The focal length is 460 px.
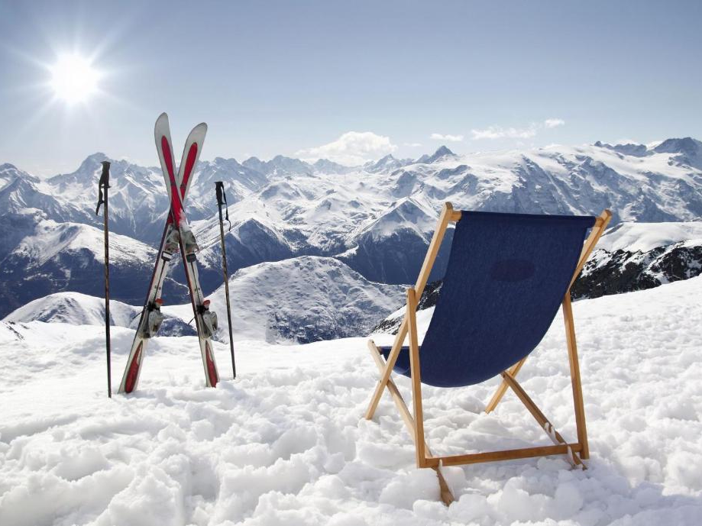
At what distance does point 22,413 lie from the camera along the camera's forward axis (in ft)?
12.6

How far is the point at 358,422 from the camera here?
13.7 feet

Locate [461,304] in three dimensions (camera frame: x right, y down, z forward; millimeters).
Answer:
(793, 296, 3257)

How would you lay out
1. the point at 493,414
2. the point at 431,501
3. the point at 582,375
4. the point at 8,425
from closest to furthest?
the point at 431,501 → the point at 8,425 → the point at 493,414 → the point at 582,375

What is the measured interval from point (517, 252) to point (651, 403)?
2509 mm

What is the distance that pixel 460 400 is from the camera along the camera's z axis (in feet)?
15.9

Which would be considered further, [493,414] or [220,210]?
[220,210]

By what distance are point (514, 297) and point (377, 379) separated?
8.42 ft

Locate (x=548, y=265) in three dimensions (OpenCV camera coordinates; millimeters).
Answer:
(1396, 18, 3212)

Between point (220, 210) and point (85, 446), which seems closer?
point (85, 446)

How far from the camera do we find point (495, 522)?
2.71 meters

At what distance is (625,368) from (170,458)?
5.12 metres

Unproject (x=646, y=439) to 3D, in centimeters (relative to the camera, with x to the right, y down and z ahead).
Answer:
(236, 141, 360)

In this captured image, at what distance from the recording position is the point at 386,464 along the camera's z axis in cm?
352

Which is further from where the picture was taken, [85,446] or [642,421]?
[642,421]

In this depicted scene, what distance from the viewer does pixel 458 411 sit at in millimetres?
4597

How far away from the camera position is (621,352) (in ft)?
20.0

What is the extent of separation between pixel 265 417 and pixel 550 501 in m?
2.35

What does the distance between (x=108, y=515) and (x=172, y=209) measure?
3.57m

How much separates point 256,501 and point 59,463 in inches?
52.1

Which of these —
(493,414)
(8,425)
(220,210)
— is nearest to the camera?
(8,425)

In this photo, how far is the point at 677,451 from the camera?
3364mm

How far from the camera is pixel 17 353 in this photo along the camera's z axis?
804cm
